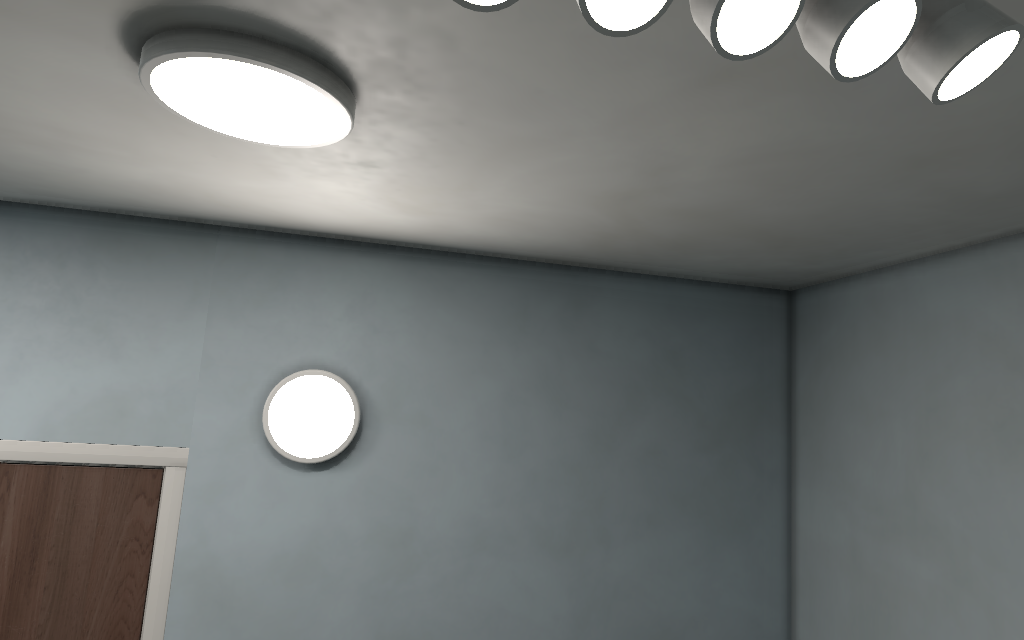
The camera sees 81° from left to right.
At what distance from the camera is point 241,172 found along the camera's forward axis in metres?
1.240

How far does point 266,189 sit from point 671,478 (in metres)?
1.390

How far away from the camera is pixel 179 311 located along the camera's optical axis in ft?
5.290

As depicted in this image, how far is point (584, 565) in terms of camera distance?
5.789 feet

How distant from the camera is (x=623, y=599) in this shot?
1.777 m

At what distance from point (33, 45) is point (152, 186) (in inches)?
23.04

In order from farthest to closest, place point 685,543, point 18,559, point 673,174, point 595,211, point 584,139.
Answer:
point 685,543 > point 18,559 > point 595,211 > point 673,174 > point 584,139

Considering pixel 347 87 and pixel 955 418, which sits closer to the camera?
pixel 347 87

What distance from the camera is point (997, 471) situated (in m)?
1.306

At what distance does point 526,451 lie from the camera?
1.768 m

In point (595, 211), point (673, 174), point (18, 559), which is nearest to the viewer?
point (673, 174)

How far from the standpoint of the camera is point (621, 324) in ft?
6.169

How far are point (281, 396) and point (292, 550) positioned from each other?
40.8cm

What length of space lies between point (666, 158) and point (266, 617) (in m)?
1.482

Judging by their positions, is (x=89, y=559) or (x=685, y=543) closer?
(x=89, y=559)

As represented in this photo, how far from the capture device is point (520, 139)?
1002mm

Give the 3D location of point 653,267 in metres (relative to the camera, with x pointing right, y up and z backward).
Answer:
(0.427, 0.158, -1.825)

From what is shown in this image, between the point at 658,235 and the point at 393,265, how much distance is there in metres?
0.751

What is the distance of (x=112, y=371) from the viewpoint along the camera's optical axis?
1561 mm

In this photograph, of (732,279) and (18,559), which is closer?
(18,559)

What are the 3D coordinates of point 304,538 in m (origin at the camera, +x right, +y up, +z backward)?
(-0.553, -0.582, -1.611)

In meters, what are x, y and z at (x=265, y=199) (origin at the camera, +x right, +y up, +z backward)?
(-0.574, 0.280, -1.408)

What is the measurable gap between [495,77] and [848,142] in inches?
22.06
